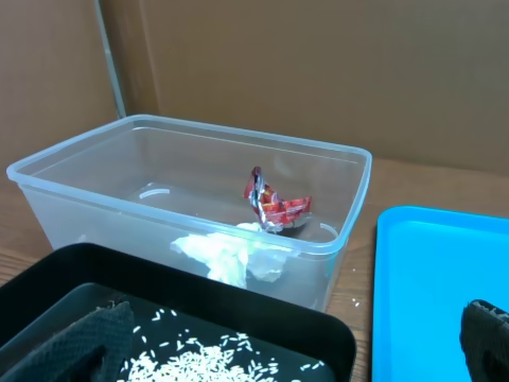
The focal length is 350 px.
**Question:** What distance lies between the red wrapper and the tips of the gripper (centimetres)?
**Answer:** 25.0 centimeters

